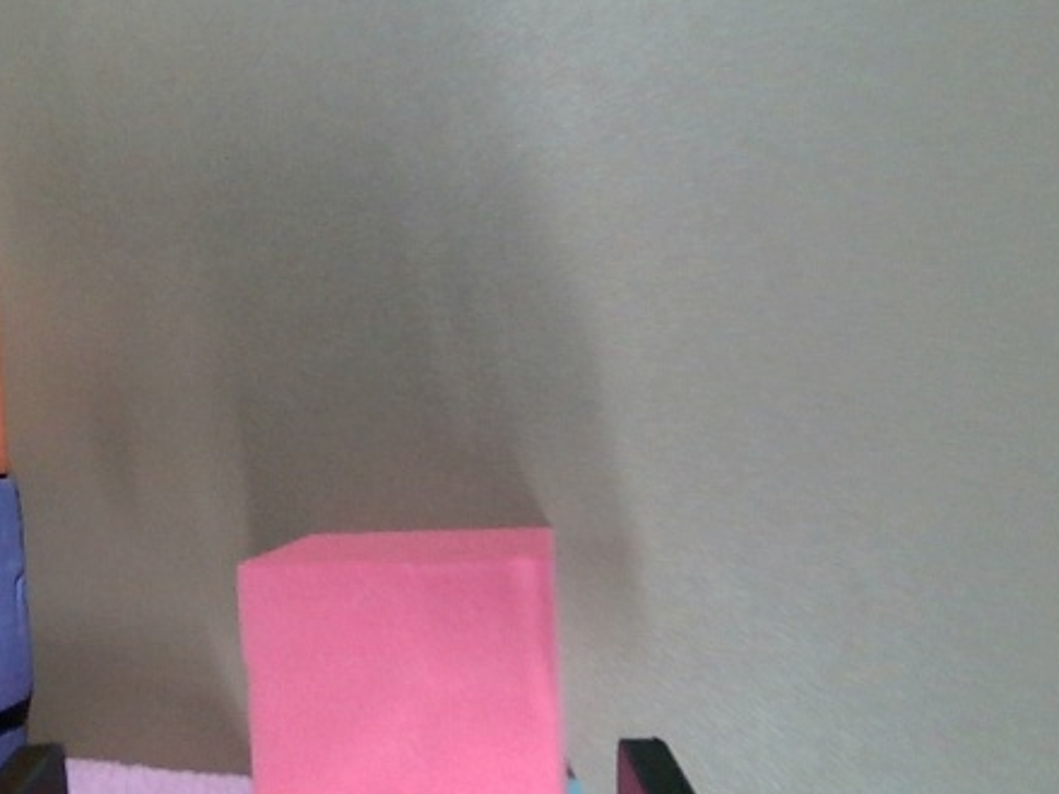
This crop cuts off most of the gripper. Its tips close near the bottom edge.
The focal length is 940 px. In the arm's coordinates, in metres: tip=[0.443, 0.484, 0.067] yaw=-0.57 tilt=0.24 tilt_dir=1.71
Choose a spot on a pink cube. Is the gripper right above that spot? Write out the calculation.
Pink cube: at (398, 653)
Going straight down, the gripper lands at: (346, 756)
Error right in the image ≈ 0.010 m
Error up in the image ≈ 0.018 m
Image right, in the arm's axes = (cos(yaw), sin(yaw)) = (cos(-0.57), sin(-0.57)) = (0.842, -0.540)
Image up, in the arm's axes = (-sin(yaw), cos(yaw)) = (0.540, 0.842)
Move = error right * image right + error up * image up = 0.010 * (0.842, -0.540) + 0.018 * (0.540, 0.842) = (0.018, 0.010) m
Goal = tip + move = (0.443, 0.484) + (0.018, 0.010) = (0.461, 0.494) m
Distance to move = sqrt(0.018^2 + 0.010^2) = 0.021 m
Lined up (within 0.02 m)? 0.021 >= 0.02, so no
